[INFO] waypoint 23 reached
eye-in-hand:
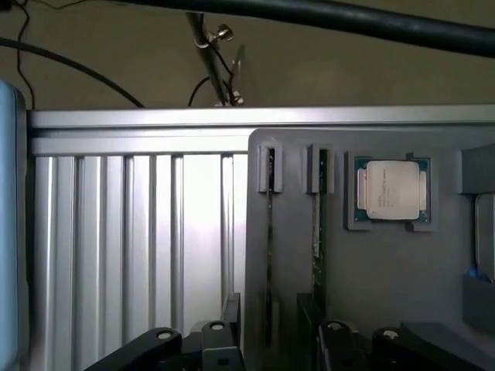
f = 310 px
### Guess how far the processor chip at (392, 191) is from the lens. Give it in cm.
Seen from the camera, the processor chip at (392, 191) lies at a depth of 21 cm.

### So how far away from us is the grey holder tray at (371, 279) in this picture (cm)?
Measured from the camera, the grey holder tray at (371, 279) is 23 cm away.

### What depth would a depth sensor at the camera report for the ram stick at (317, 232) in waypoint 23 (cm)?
The ram stick at (317, 232) in waypoint 23 lies at roughly 22 cm from the camera.

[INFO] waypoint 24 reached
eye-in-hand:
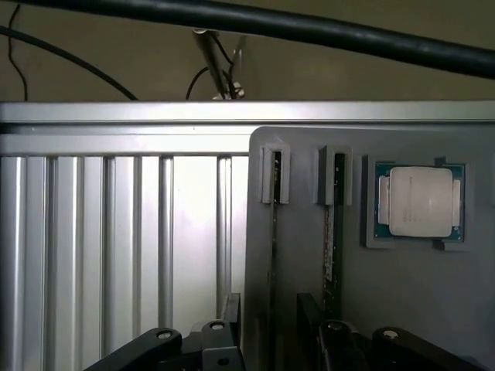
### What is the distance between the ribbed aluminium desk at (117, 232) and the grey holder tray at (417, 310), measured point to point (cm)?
The Euclidean distance from the ribbed aluminium desk at (117, 232) to the grey holder tray at (417, 310) measures 20 cm.

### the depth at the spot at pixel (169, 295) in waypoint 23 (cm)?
The estimated depth of the spot at pixel (169, 295) in waypoint 23 from the camera is 24 cm.

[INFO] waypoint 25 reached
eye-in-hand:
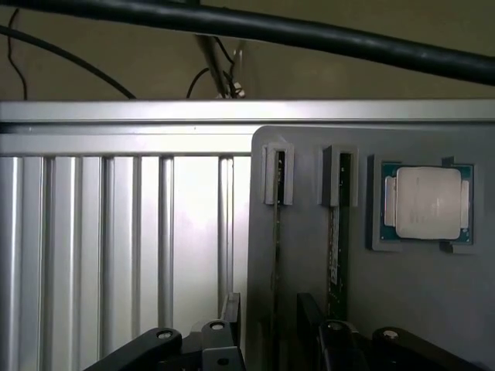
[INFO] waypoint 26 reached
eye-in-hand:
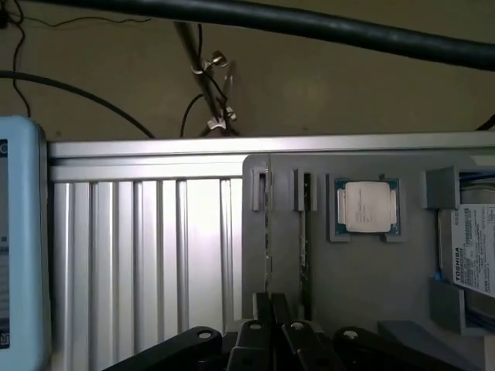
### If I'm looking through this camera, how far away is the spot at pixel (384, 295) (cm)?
From the lens, the spot at pixel (384, 295) is about 26 cm away.

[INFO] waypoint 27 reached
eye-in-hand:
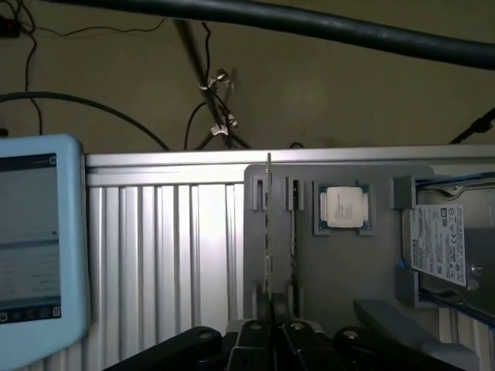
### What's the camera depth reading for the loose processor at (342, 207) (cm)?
The range from the camera to the loose processor at (342, 207) is 31 cm.

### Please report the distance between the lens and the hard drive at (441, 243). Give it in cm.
Looking through the camera, the hard drive at (441, 243) is about 25 cm away.

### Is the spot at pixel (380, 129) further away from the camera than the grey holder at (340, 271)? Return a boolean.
True

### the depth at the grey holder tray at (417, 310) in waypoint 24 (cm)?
The camera is separated from the grey holder tray at (417, 310) in waypoint 24 by 19 cm.

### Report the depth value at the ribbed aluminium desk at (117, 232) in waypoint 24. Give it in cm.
The distance from the camera to the ribbed aluminium desk at (117, 232) in waypoint 24 is 21 cm.

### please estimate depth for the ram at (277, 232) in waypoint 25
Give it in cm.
The distance from the camera to the ram at (277, 232) in waypoint 25 is 19 cm.

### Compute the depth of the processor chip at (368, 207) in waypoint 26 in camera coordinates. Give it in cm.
The image puts the processor chip at (368, 207) in waypoint 26 at a depth of 25 cm.

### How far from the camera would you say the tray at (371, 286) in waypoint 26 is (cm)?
The estimated depth of the tray at (371, 286) in waypoint 26 from the camera is 26 cm.

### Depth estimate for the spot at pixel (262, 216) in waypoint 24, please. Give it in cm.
The depth of the spot at pixel (262, 216) in waypoint 24 is 20 cm.

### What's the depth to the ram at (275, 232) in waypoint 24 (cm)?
The ram at (275, 232) in waypoint 24 appears at a camera distance of 19 cm.

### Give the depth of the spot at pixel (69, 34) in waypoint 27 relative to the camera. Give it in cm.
As far as I can tell, the spot at pixel (69, 34) in waypoint 27 is 122 cm from the camera.

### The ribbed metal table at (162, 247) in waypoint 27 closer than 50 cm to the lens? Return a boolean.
True

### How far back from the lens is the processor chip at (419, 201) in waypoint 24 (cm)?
The distance between the lens and the processor chip at (419, 201) in waypoint 24 is 18 cm.

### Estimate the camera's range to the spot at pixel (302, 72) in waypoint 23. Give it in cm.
The estimated depth of the spot at pixel (302, 72) in waypoint 23 from the camera is 109 cm.

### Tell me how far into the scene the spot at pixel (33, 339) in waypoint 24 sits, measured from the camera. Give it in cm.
The z-distance from the camera to the spot at pixel (33, 339) in waypoint 24 is 21 cm.

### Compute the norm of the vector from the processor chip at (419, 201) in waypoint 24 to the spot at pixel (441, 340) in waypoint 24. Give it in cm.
A string stretched from the processor chip at (419, 201) in waypoint 24 to the spot at pixel (441, 340) in waypoint 24 would measure 9 cm.

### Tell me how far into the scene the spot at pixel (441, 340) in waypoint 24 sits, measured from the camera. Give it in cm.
The distance from the camera to the spot at pixel (441, 340) in waypoint 24 comes out to 19 cm.

